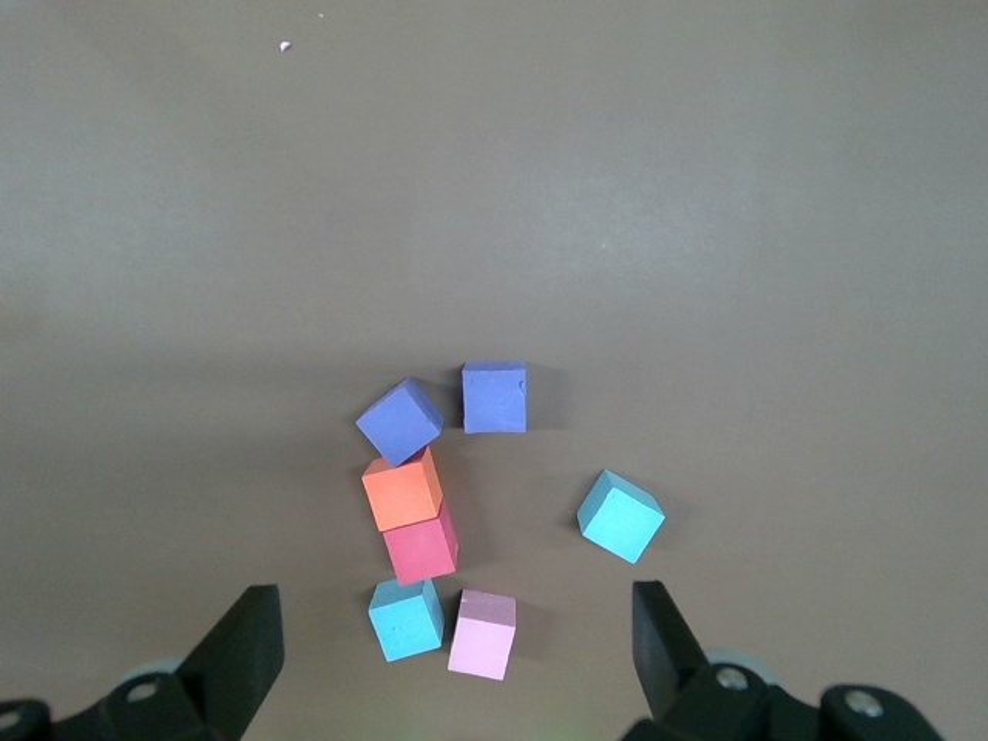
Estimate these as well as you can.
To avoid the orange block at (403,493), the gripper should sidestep right.
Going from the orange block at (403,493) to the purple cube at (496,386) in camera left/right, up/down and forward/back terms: 0.09 m to the right, 0.10 m up and 0.02 m back.
